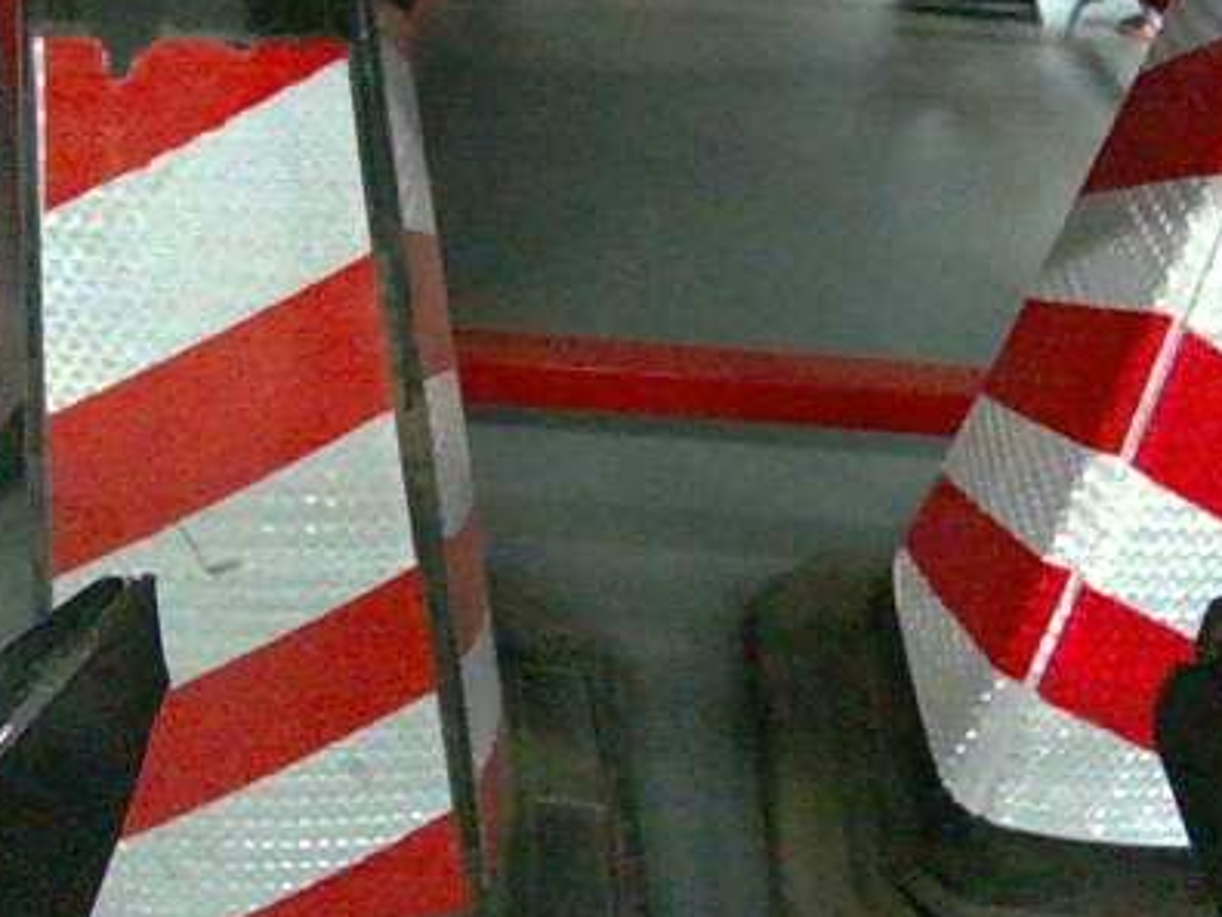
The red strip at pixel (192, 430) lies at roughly 43.3 centimeters from the camera.
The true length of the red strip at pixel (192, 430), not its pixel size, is 13.5 centimeters.
